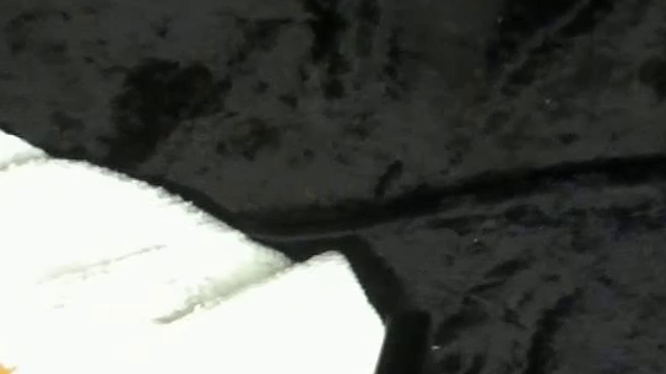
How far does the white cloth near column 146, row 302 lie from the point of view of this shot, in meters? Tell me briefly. Somewhere near 0.333 m.
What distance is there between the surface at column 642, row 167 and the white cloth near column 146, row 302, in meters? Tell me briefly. 0.187 m
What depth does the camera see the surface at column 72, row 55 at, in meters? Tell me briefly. Around 0.325 m.
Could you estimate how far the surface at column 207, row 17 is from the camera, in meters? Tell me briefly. I'd estimate 0.313 m.
